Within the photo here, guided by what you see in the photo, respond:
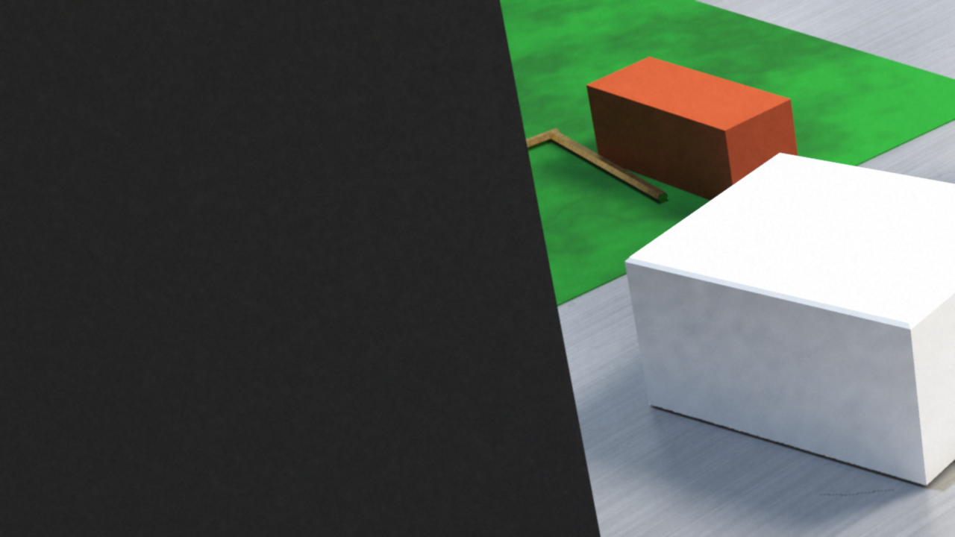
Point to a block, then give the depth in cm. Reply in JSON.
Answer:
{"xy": [688, 126], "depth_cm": 52.0}

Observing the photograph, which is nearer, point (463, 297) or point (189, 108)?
point (189, 108)

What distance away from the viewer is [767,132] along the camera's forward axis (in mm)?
516

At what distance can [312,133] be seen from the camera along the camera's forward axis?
25.4cm

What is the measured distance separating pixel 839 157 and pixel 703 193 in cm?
3.8

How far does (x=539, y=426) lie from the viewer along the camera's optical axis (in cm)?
29.0

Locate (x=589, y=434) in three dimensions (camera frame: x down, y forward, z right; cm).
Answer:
(3.5, 43.6, 2.4)

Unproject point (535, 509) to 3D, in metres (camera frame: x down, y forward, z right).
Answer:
(0.034, 0.294, 0.008)

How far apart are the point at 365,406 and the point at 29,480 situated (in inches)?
1.87

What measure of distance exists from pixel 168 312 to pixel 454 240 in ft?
0.141

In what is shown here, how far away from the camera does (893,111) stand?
553mm

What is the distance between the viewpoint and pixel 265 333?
0.844ft

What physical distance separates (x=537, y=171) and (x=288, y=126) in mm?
312

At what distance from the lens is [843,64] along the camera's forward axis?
58.9 centimetres

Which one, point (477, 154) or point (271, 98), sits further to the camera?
point (477, 154)

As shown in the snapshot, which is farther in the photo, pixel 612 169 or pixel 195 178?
pixel 612 169

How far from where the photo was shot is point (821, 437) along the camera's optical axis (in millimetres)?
409

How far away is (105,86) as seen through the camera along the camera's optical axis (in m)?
0.235

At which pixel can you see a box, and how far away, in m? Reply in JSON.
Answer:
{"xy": [810, 314], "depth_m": 0.396}
